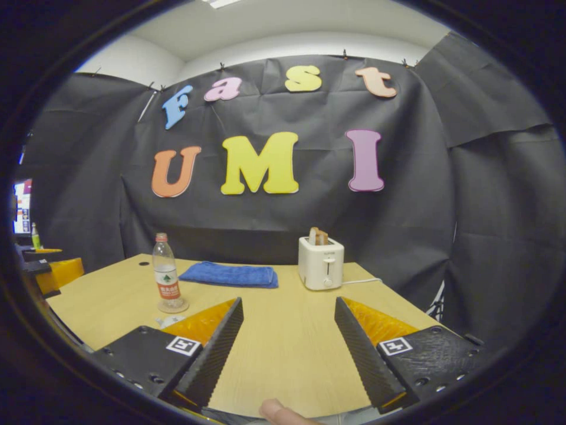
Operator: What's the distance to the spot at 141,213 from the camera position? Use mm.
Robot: 892 mm.
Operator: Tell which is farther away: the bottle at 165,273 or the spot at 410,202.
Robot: The spot at 410,202.
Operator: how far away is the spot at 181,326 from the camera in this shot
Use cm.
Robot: 9 cm.
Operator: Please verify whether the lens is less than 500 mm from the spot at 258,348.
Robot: Yes.
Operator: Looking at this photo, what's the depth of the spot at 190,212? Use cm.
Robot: 87 cm.
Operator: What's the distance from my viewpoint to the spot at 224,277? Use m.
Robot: 0.64 m.
